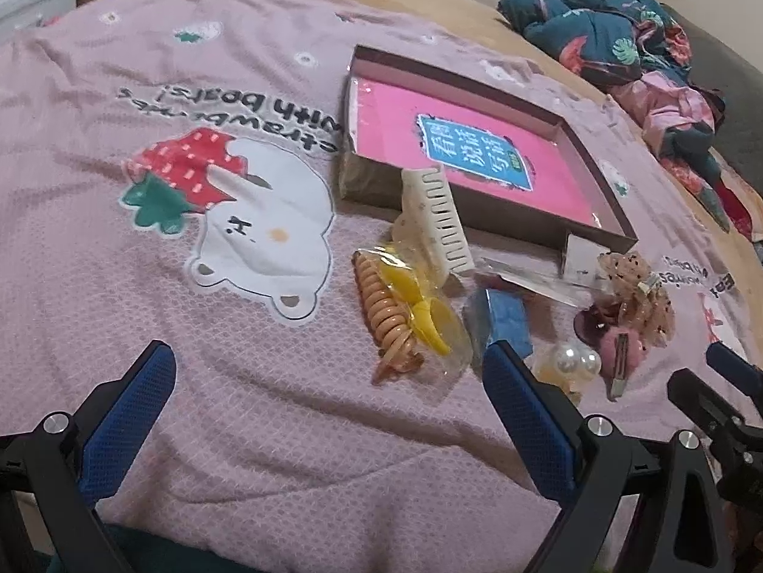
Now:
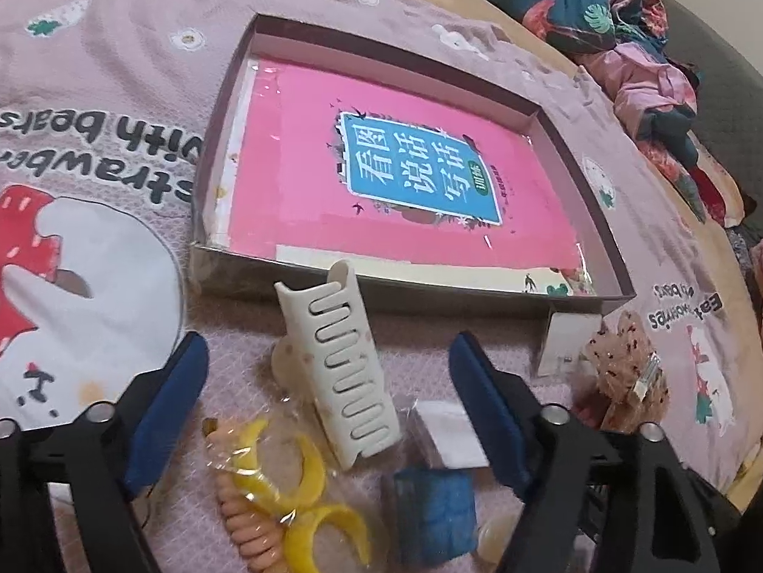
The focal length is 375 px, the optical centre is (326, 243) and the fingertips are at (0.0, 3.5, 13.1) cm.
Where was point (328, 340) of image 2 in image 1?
[433, 197]
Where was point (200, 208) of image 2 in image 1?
[342, 152]
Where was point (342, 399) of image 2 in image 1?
[441, 232]
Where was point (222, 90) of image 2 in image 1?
[343, 92]
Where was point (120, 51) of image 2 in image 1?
[262, 59]
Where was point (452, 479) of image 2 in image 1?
[510, 296]
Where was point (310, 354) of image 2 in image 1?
[423, 203]
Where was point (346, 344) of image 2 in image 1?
[444, 201]
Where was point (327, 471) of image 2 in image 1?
[430, 284]
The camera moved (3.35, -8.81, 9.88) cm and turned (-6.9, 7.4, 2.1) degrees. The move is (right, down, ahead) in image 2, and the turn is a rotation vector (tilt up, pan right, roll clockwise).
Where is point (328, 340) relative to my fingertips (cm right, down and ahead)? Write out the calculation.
In image 1: (433, 197)
Lens distortion: small
Corrected for the turn = (433, 197) rotated by (6.9, -7.4, -2.1) degrees = (381, 149)
Parallax in y = 149 - 340 = -191 px
Pixels from centre = 149 - 243 = -94 px
Depth = (focal length × move down - pixels from centre × move ahead) / parallax = (375 × (-8.81) - (-94) × 9.88) / (-191) = (-3303.75 - (-928.72)) / (-191) = -2375.03 / (-191) = 12.4 cm
Right of the camera = (x - centre x) × depth / focal length = (328 - 326) × 12.4 / 375 = 0.1 cm
Down from the camera = (y - centre y) × depth / focal length = (340 - 243) × 12.4 / 375 = 3.2 cm
From the fingertips = (right, down, depth) - fingertips = (0.1, 3.2, 12.4) - (0.0, 3.5, 13.1) = (0.1, -0.3, -0.7) cm
Between the fingers? yes
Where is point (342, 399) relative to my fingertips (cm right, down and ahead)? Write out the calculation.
In image 1: (441, 232)
Lens distortion: small
Corrected for the turn = (441, 232) rotated by (6.9, -7.4, -2.1) degrees = (389, 184)
Parallax in y = 184 - 399 = -215 px
Pixels from centre = 184 - 243 = -59 px
Depth = (focal length × move down - pixels from centre × move ahead) / parallax = (375 × (-8.81) - (-59) × 9.88) / (-215) = (-3303.75 - (-582.92)) / (-215) = -2720.83 / (-215) = 12.7 cm
Right of the camera ≈ 0.6 cm
Down from the camera ≈ 5.6 cm
From the fingertips = (right, down, depth) - fingertips = (0.6, 5.6, 12.7) - (0.0, 3.5, 13.1) = (0.6, 2.1, -0.4) cm
Between the fingers? no
